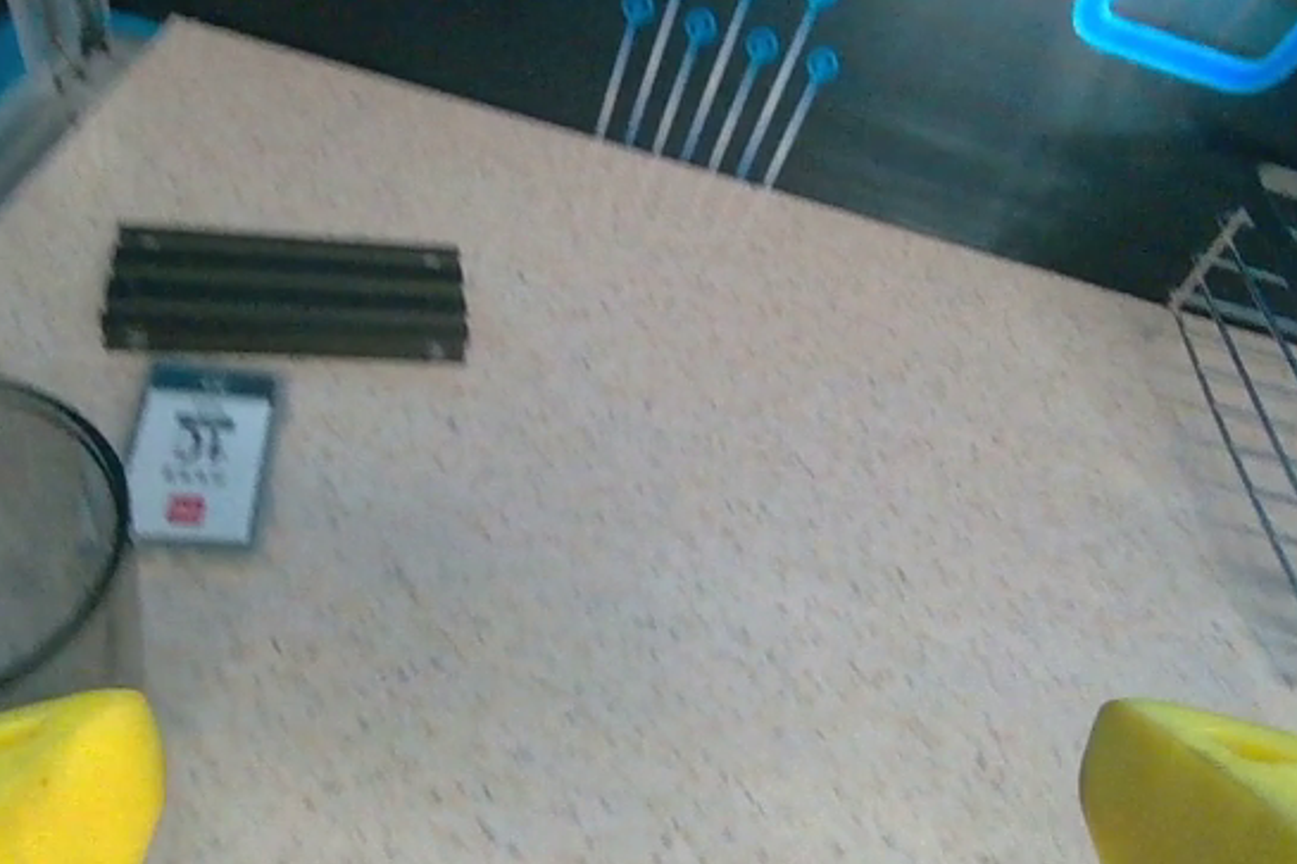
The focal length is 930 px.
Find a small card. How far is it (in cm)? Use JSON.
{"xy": [201, 453], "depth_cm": 35.1}
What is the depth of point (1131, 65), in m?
0.508
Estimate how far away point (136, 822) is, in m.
0.091
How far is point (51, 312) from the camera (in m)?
0.386
